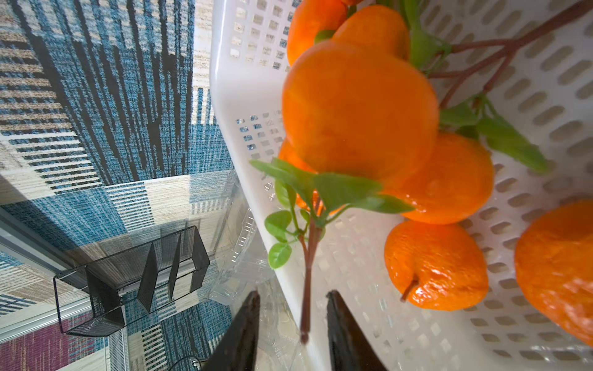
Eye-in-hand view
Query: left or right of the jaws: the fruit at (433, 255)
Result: Hmm, right.
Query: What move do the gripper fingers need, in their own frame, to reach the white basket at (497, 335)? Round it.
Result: Shift 5 inches right, 2 inches down and 1 inch forward.
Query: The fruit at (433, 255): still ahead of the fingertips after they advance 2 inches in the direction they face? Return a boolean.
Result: False
